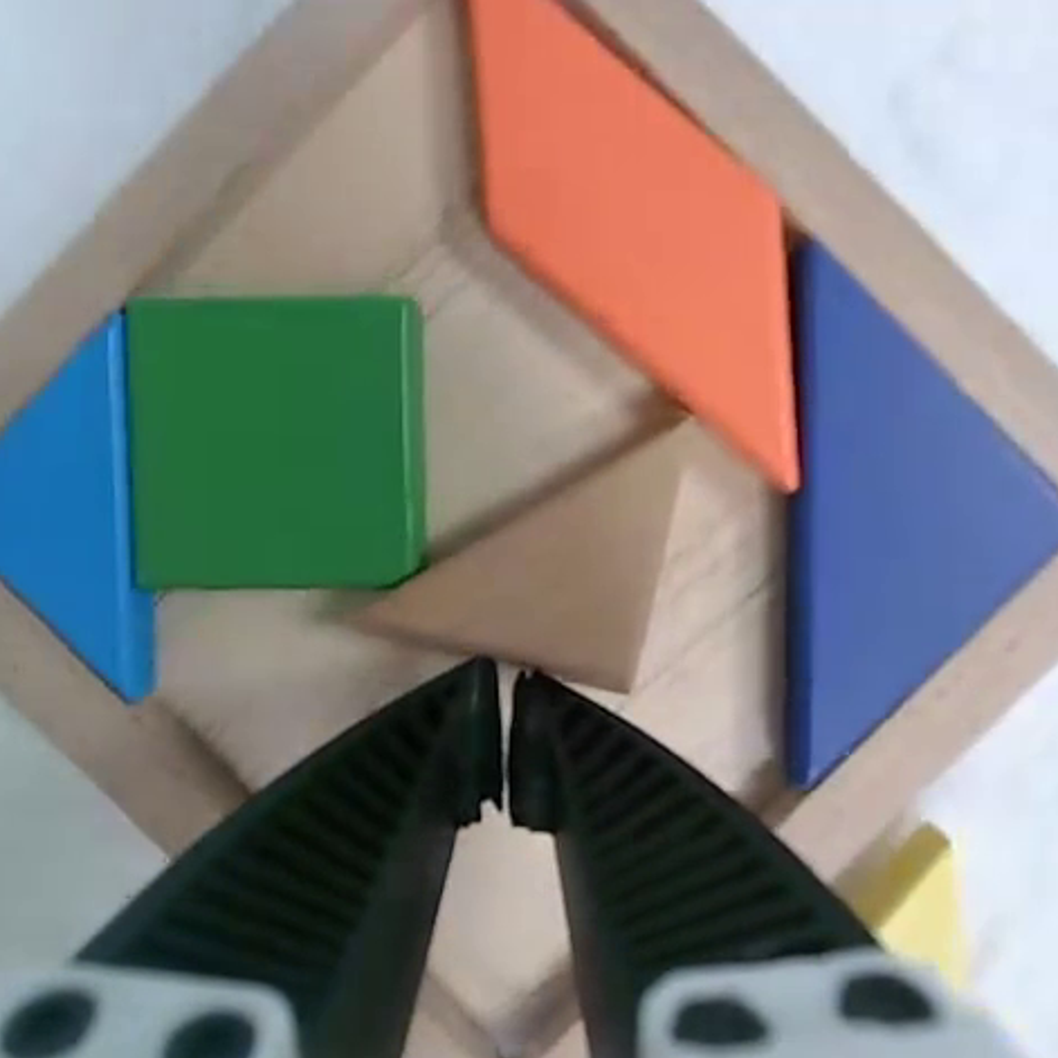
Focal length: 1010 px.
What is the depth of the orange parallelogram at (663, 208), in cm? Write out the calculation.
Actual size ≈ 2.7 cm
Opposite edges: (576, 306), (720, 145)
Size in the image = √((720 - 576)² + (306 - 145)²) = 216 px
Distance from the camera = focal length × actual size / size in the image = 1010 × 2.7 / 216 = 12.6 cm
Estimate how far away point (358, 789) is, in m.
0.10
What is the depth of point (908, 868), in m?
0.14
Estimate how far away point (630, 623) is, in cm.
13.3
